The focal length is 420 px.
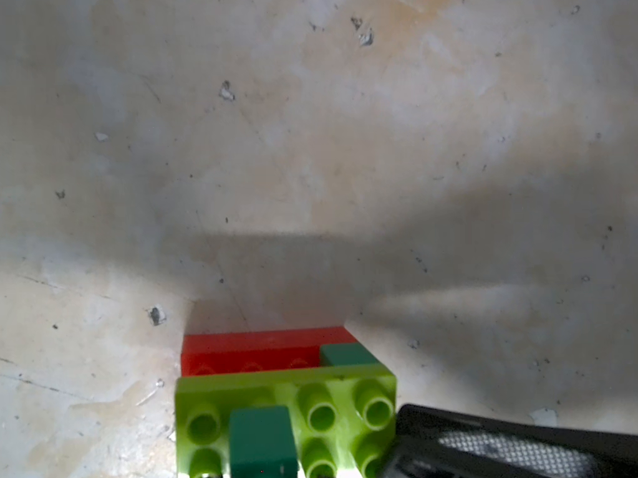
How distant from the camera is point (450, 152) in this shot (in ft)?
0.573

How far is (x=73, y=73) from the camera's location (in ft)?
0.451

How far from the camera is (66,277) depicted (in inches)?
5.55

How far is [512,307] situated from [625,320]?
58mm

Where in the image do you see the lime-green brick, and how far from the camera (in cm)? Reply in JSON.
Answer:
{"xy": [343, 411], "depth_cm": 11.9}

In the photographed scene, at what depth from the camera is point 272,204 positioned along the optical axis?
0.158m

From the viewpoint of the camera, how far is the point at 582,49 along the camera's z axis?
0.186 m

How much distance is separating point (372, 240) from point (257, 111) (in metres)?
0.064

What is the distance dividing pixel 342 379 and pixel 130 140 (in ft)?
0.343

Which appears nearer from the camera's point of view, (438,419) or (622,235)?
(438,419)

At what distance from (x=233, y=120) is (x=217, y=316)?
69 mm

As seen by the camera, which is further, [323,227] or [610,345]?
[610,345]

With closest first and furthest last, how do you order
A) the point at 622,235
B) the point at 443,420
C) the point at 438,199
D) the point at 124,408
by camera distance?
the point at 443,420 → the point at 124,408 → the point at 438,199 → the point at 622,235

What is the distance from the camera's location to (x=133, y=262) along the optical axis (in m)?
0.147

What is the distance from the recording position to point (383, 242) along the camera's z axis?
0.170 m

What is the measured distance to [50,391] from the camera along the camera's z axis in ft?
0.466

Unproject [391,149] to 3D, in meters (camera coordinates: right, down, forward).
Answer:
(0.027, -0.032, 0.168)

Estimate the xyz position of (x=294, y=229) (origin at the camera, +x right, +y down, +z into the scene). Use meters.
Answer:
(-0.011, -0.003, 0.161)
